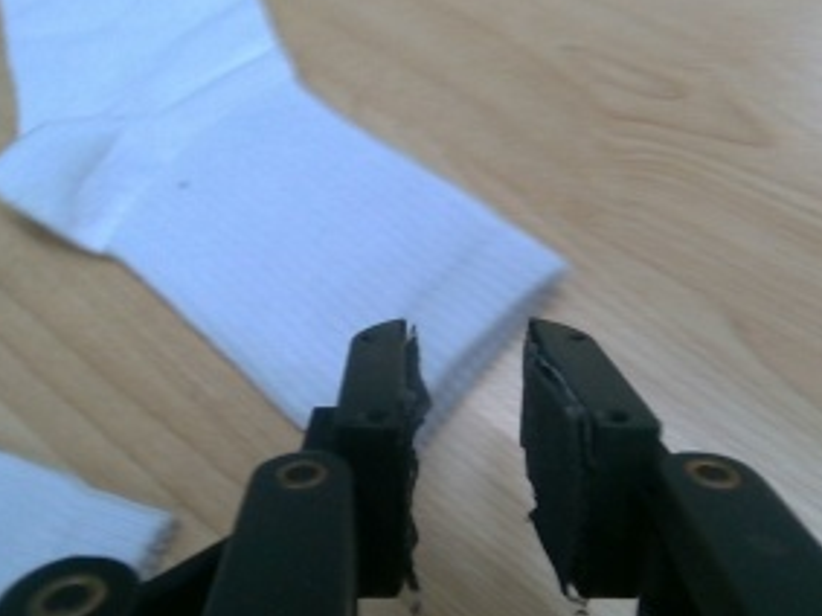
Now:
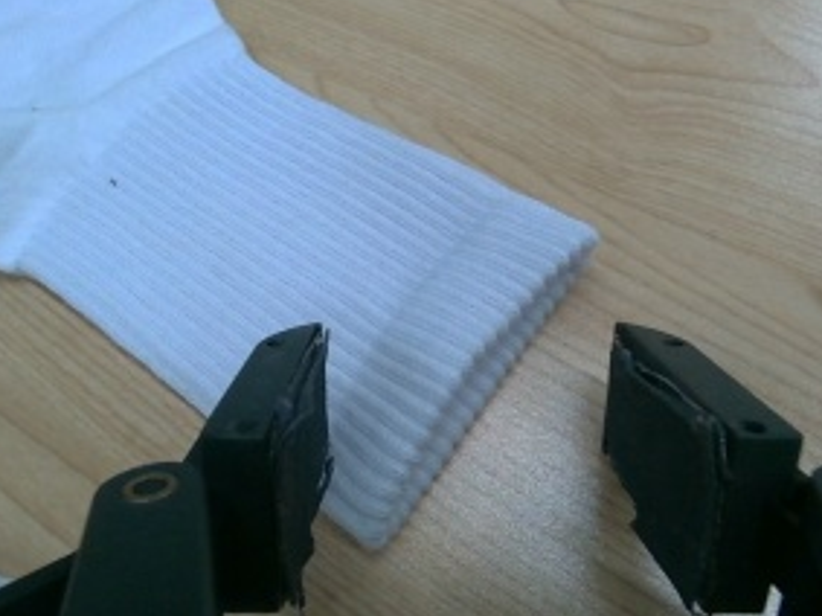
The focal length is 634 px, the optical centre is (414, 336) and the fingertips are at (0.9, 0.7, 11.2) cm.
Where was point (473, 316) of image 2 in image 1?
[462, 322]
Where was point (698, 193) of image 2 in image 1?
[655, 232]
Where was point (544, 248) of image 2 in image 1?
[522, 273]
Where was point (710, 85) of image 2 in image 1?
[679, 137]
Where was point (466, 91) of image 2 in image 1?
[477, 125]
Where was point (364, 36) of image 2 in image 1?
[396, 66]
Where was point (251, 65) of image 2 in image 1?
[297, 91]
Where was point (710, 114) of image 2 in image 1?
[675, 164]
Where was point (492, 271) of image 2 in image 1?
[480, 287]
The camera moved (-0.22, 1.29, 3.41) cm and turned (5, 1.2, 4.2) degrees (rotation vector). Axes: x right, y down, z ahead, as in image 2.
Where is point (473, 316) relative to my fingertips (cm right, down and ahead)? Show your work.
In image 1: (462, 322)
Lens distortion: small
With the camera's turn undone = (462, 322) rotated by (-5, -1.2, -4.2) degrees = (450, 374)
Parallax in y = 374 - 316 = 58 px
Pixels from centre = 374 - 336 = 38 px
Depth = (focal length * move down - pixels from centre * move ahead) / parallax = (634 * 1.29 - 38 * 3.41) / 58 = (817.86 - 129.58) / 58 = 688.28 / 58 = 11.9 cm
Right of the camera = (x - centre x) * depth / focal length = (473 - 414) * 11.9 / 634 = 1.1 cm
Down from the camera = (y - centre y) * depth / focal length = (316 - 336) * 11.9 / 634 = -0.4 cm
Offset = (right, down, depth) - fingertips = (1.1, -0.4, 11.9) - (0.9, 0.7, 11.2) = (0.2, -1.1, 0.7) cm
Is that point where the fingertips would close? maybe
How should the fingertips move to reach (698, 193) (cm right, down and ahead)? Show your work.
In image 1: (655, 232)
Lens distortion: small
With the camera's turn undone = (655, 232) rotated by (-5, -1.2, -4.2) degrees = (631, 272)
Parallax in y = 272 - 193 = 79 px
Pixels from centre = 272 - 336 = -64 px
Depth = (focal length * move down - pixels from centre * move ahead) / parallax = (634 * 1.29 - (-64) * 3.41) / 79 = (817.86 - (-218.24)) / 79 = 1036.1 / 79 = 13.1 cm
Right of the camera = (x - centre x) * depth / focal length = (698 - 414) * 13.1 / 634 = 5.9 cm
Down from the camera = (y - centre y) * depth / focal length = (193 - 336) * 13.1 / 634 = -3.0 cm
Offset = (right, down, depth) - fingertips = (5.9, -3.0, 13.1) - (0.9, 0.7, 11.2) = (5.0, -3.7, 1.9) cm
Is that point where the fingertips would close? no
